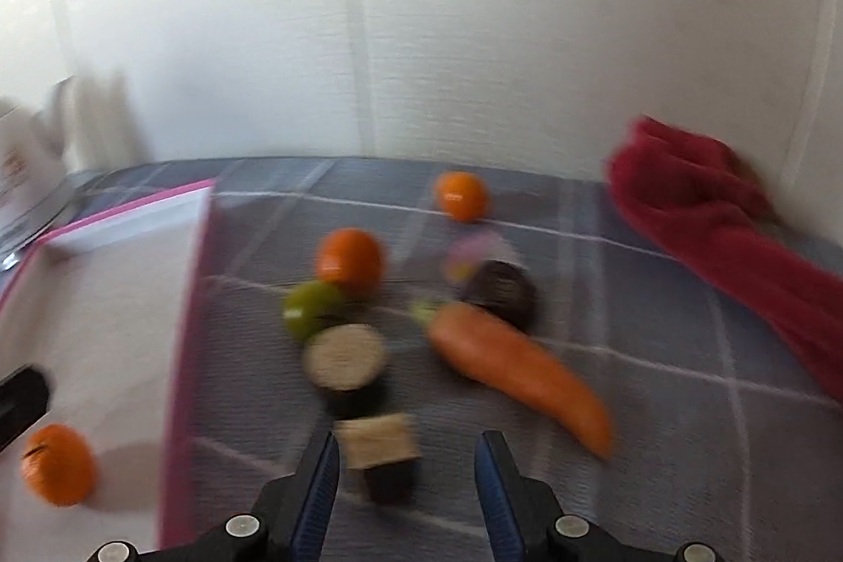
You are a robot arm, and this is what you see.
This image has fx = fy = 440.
Which way, rightward or leftward in the camera's view, must the green tomato at column 313, row 304 be slid to knock into the carrot?
Rightward
If a pointer moved straight across the picture from right to left, would it pass the carrot before the green tomato at column 313, row 304?
Yes
If the photo were rotated 180 degrees, which side would the red cloth at column 680, row 187 end up on, right or left?
Left
